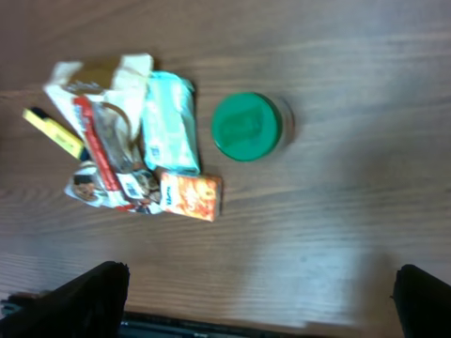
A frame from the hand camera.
Choose right or left: which side of the gripper is the jar lid on in the image?
A. left
B. right
A.

Along the image's horizontal axis, which side of the teal packet do the jaws fall on?
A. right
B. left
A.

Is advancing the gripper 380 mm enough to take its fingertips past the teal packet?
A. Yes
B. No
A.

